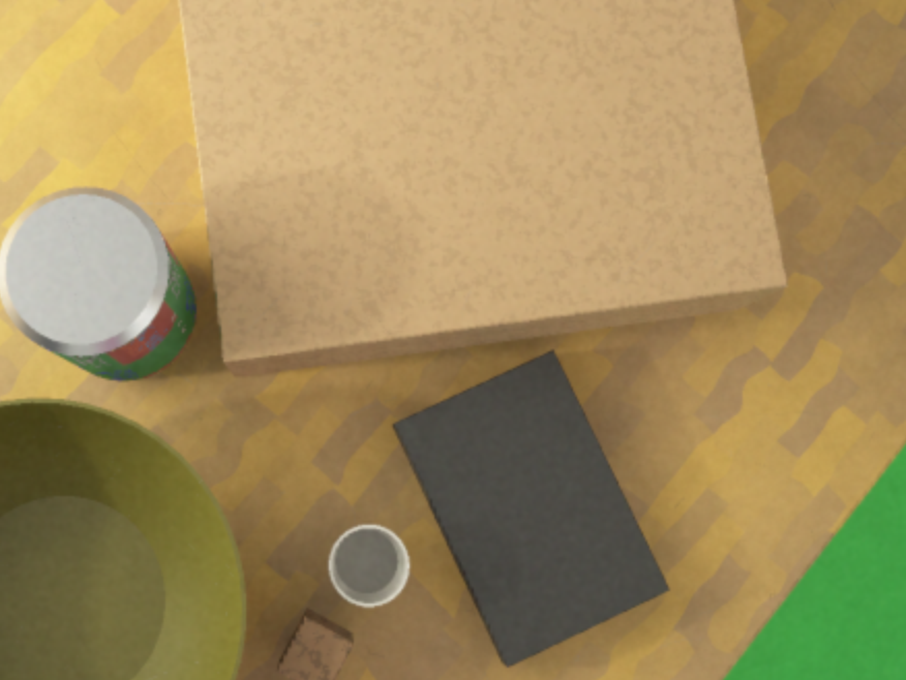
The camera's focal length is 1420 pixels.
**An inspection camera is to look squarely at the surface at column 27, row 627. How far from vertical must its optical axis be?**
0 deg.

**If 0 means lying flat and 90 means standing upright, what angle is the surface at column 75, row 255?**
0 deg.

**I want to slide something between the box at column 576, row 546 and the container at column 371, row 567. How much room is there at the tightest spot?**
0.02 m.

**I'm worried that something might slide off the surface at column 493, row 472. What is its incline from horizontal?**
0 deg.

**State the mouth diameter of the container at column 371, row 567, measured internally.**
0.03 m.

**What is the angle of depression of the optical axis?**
82 deg.

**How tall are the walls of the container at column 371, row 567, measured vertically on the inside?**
0.04 m.

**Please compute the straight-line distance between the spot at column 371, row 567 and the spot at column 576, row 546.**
0.09 m.

